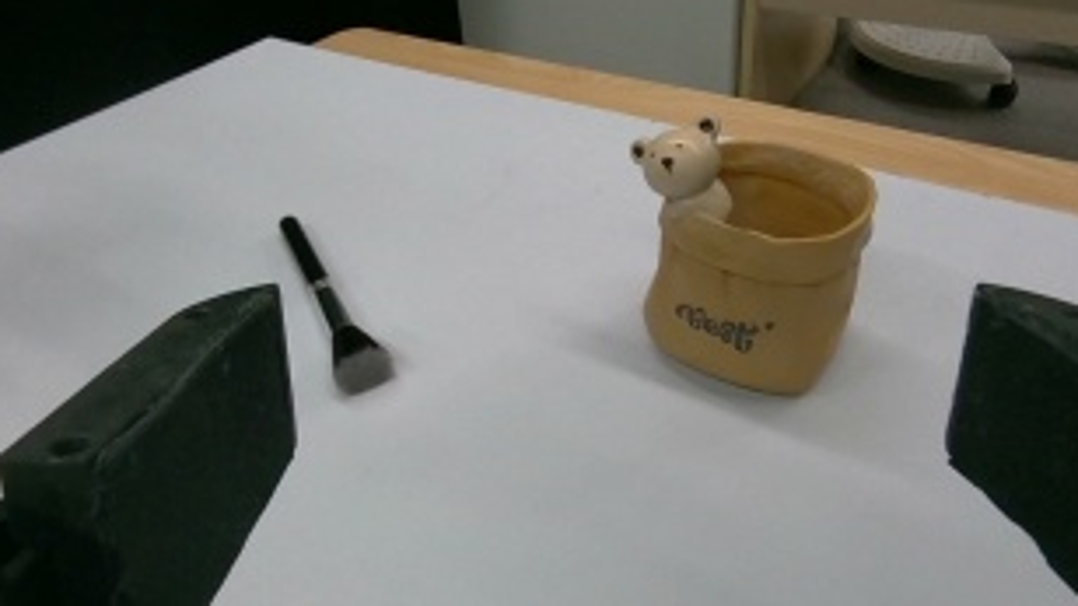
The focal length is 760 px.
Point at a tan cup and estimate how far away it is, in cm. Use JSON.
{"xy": [757, 271], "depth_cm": 26.6}
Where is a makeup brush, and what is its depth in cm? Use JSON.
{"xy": [358, 359], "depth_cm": 31.7}
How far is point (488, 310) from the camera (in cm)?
36.1
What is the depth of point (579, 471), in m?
0.28
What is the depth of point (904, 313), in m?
0.34
